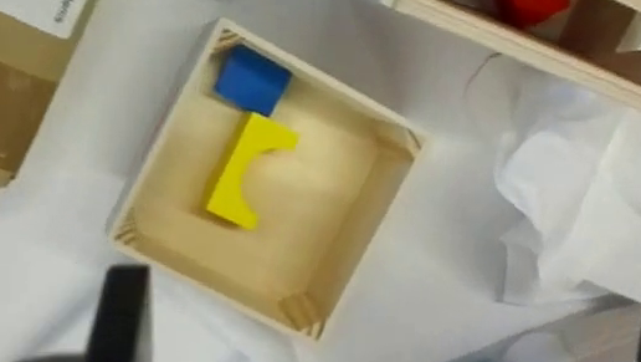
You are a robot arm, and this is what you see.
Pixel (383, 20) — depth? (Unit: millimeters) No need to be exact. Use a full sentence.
The distance between the lens and pixel (383, 20) is 531 mm.
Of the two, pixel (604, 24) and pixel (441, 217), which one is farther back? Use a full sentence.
Out of pixel (604, 24) and pixel (441, 217), the one further from the camera is pixel (441, 217).
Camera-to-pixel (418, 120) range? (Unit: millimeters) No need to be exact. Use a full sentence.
The depth at pixel (418, 120) is 552 mm.
